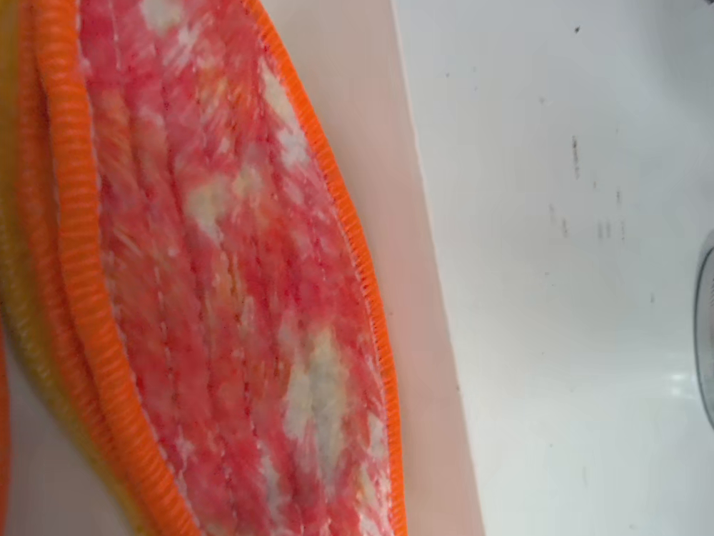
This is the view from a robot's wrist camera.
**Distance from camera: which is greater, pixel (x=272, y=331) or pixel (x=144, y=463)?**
Pixel (x=272, y=331), by depth.

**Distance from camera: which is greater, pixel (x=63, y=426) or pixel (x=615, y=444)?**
Pixel (x=615, y=444), by depth.

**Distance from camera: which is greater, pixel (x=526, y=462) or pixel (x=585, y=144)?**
Pixel (x=585, y=144), by depth.

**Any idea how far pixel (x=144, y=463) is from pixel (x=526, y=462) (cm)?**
Best guess: 19.9 centimetres.

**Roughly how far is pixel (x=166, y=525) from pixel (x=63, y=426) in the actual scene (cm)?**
Straight line: 3.1 centimetres.

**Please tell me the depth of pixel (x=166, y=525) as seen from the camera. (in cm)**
The camera is 8.5 centimetres from pixel (x=166, y=525).

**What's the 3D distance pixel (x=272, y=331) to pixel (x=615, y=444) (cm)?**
Approximately 27.0 centimetres.

